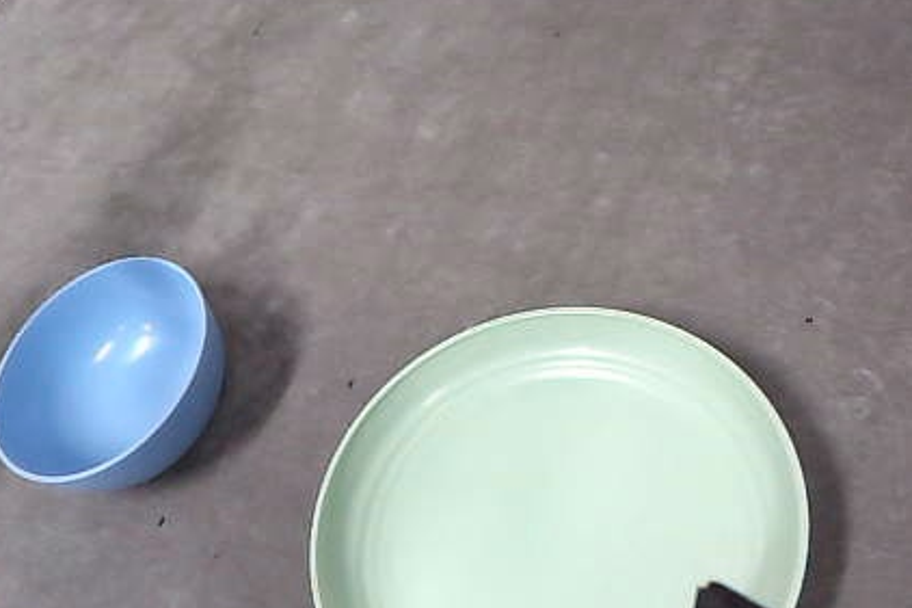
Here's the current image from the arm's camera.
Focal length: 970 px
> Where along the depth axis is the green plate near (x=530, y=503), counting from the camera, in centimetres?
42.0 cm
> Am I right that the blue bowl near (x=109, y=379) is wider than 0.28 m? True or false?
false
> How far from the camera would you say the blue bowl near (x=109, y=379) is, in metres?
0.563 m
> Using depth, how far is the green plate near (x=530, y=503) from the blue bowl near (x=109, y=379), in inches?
10.4 in
